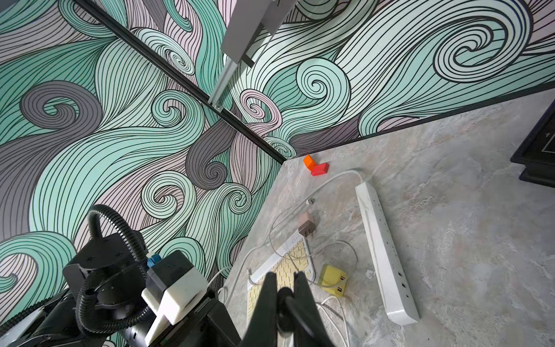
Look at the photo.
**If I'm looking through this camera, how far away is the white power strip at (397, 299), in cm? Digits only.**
26

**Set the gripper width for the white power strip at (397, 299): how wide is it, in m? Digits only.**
0.04

